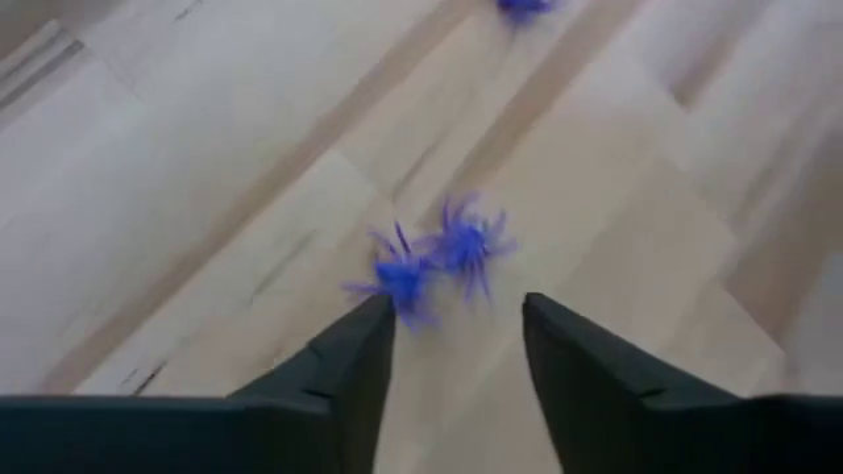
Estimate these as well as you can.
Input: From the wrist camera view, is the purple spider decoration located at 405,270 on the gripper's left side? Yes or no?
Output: yes
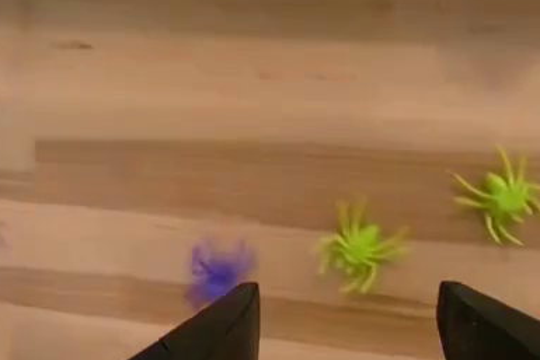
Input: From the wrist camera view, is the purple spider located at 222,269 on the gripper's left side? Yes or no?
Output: yes
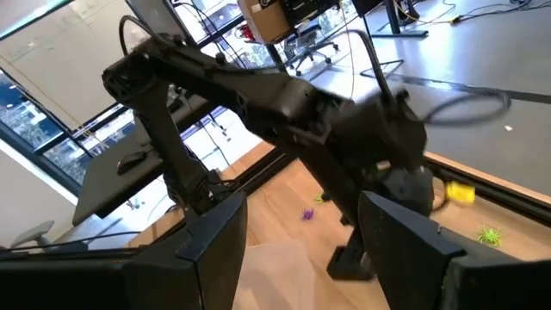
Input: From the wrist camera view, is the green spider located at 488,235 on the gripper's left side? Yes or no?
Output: no
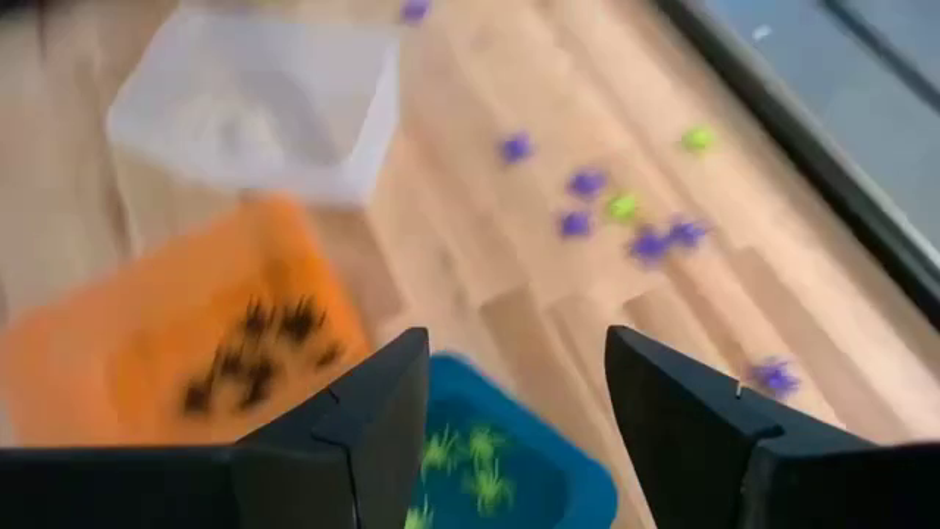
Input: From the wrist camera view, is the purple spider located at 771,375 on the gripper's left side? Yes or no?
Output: no
